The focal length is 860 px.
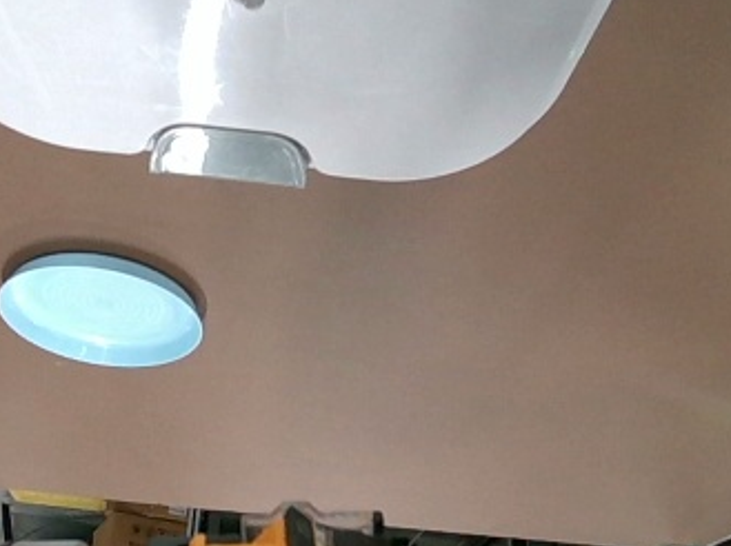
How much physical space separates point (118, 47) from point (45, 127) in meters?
0.057

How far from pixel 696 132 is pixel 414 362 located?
36.4 centimetres

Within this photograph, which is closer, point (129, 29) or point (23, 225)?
point (129, 29)

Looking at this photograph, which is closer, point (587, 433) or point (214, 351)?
point (214, 351)

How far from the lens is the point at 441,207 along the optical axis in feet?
2.066

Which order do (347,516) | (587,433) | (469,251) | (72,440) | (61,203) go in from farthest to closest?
(72,440), (587,433), (469,251), (61,203), (347,516)

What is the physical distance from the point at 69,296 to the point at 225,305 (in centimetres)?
14.1

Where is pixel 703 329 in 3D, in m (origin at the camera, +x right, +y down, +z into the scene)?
(0.283, 0.049, 0.767)

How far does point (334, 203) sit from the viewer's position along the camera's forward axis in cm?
62.7

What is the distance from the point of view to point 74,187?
0.617m

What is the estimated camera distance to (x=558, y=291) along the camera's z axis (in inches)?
28.50

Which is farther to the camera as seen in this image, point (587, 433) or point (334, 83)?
point (587, 433)

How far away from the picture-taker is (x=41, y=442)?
107.6cm

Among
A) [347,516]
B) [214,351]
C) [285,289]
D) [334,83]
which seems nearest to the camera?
[347,516]

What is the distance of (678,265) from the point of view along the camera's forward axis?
0.685 m

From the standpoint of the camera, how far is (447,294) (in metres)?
0.729

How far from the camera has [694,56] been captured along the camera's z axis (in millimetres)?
509

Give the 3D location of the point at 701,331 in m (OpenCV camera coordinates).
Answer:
(0.282, 0.051, 0.771)

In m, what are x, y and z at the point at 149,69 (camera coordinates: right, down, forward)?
(-0.077, -0.073, 0.304)

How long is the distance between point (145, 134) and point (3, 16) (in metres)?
0.069

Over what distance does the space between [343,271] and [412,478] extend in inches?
19.65

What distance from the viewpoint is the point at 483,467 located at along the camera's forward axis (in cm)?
107.6

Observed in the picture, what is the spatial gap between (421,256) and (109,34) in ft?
1.378
